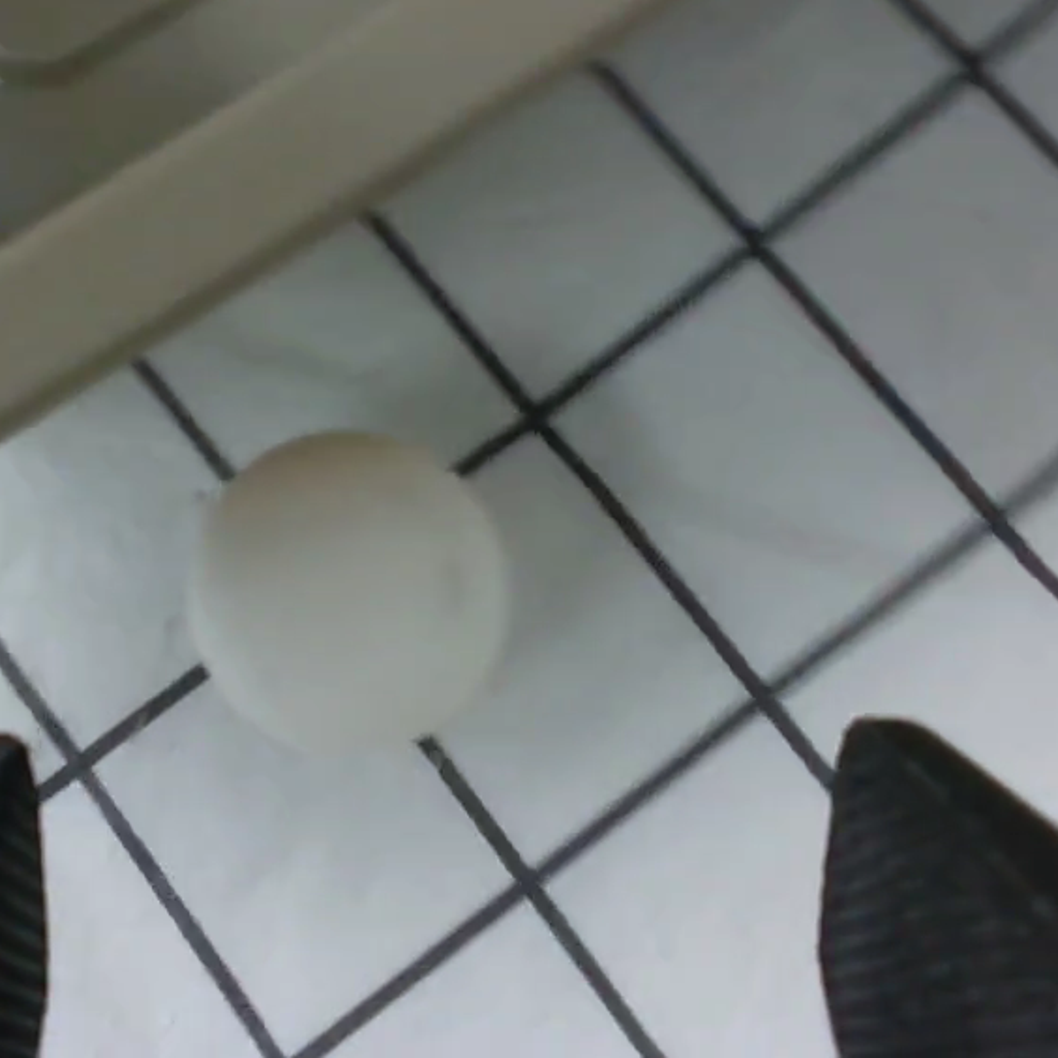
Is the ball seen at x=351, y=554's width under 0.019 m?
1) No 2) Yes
1
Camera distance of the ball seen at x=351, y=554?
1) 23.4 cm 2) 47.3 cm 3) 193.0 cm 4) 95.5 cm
1
